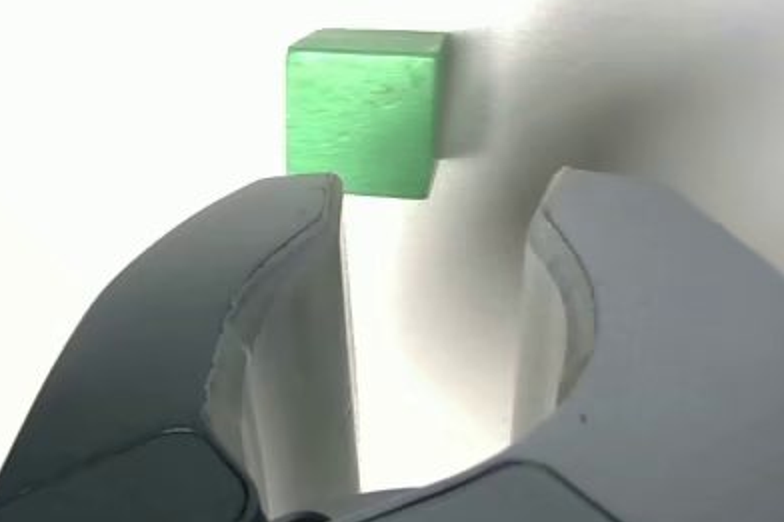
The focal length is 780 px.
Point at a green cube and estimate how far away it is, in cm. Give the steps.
Pixel: (363, 89)
Endpoints: (286, 109), (436, 115)
Span in the image = sqrt((436 - 286)^2 + (115 - 109)^2) = 150 px
Real span: about 4.1 cm
Depth = focal length * real span / span in the image = 780 * 4.1 / 150 = 21.3 cm
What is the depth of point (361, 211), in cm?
26.1
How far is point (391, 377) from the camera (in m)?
0.28
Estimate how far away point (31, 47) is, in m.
0.26
